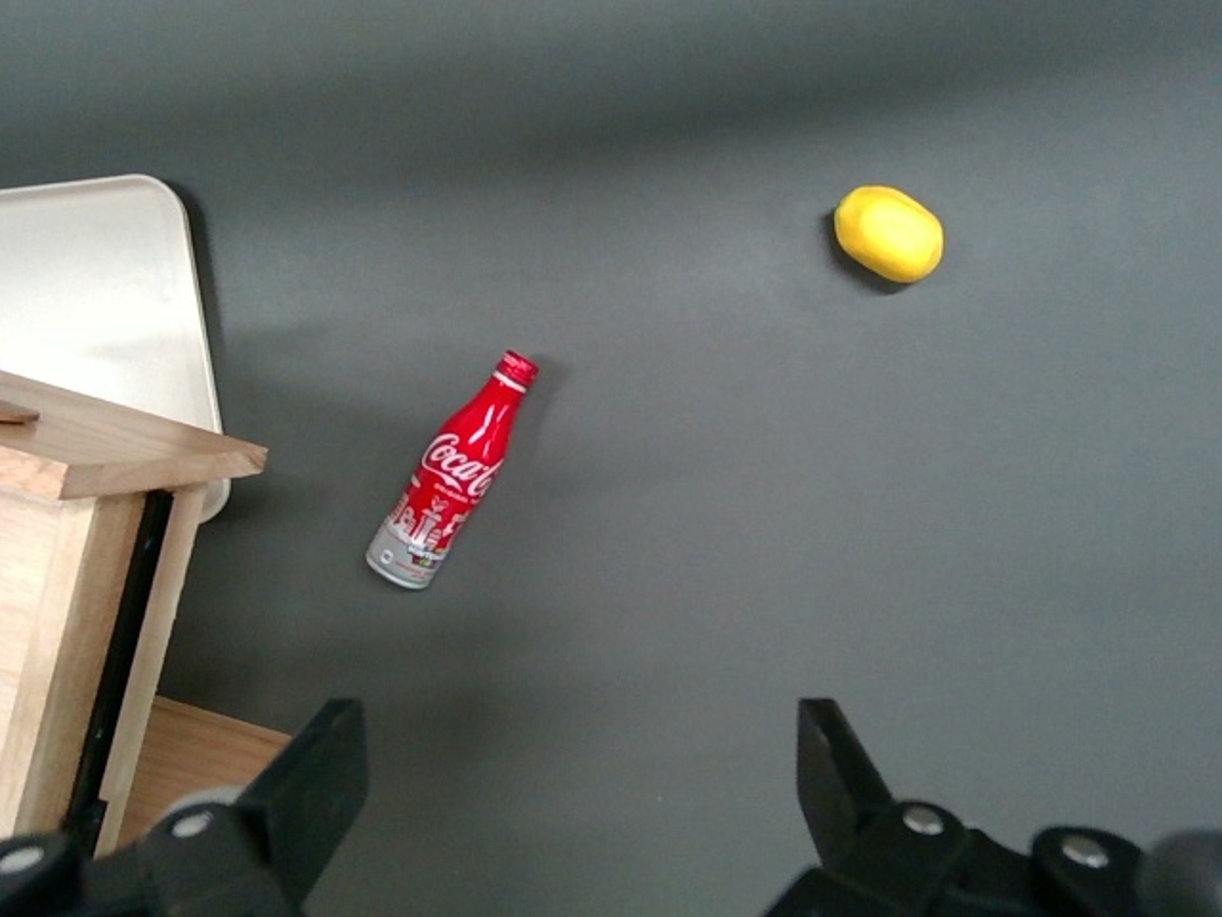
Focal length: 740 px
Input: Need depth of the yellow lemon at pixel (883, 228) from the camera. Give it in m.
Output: Approx. 0.513 m.
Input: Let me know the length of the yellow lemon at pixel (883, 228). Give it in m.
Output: Approx. 0.081 m.
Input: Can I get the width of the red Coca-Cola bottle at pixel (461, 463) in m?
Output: Approx. 0.053 m.
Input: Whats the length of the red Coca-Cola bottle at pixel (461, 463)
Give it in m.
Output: Approx. 0.190 m.
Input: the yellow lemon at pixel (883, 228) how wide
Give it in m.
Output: Approx. 0.054 m.
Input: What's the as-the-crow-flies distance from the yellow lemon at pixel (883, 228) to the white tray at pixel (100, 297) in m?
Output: Approx. 0.591 m.
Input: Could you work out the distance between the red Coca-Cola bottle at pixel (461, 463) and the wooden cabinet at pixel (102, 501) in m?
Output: Approx. 0.256 m.
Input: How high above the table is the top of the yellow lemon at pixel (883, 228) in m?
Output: Approx. 0.043 m.
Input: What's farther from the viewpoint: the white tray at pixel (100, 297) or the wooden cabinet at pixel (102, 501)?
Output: The white tray.
